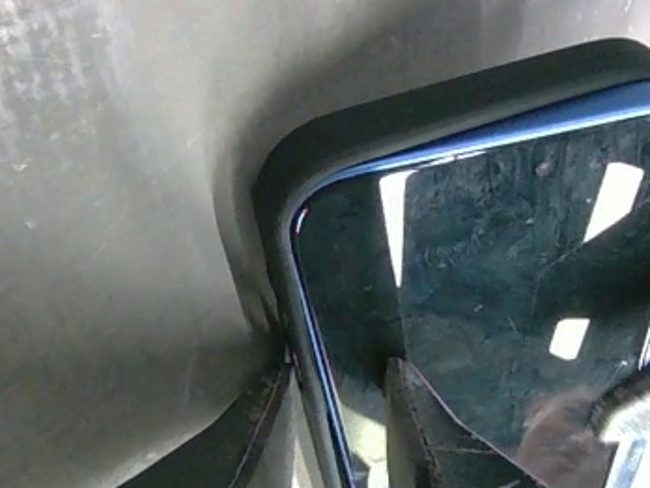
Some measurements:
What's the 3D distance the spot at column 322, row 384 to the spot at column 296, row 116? ~5.2 centimeters
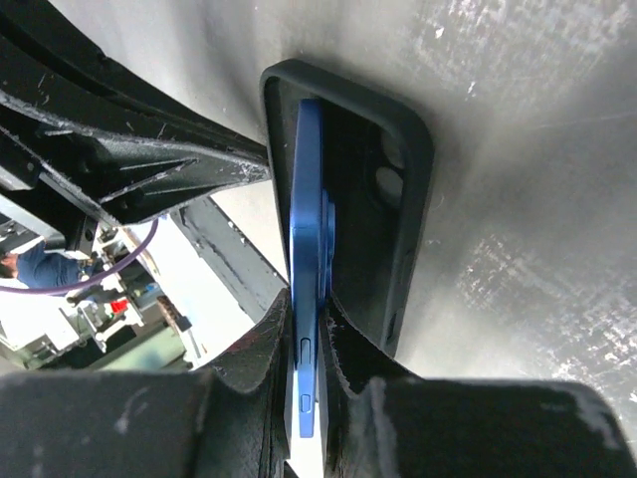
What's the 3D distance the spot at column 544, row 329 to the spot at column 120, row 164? ~17.8 centimeters
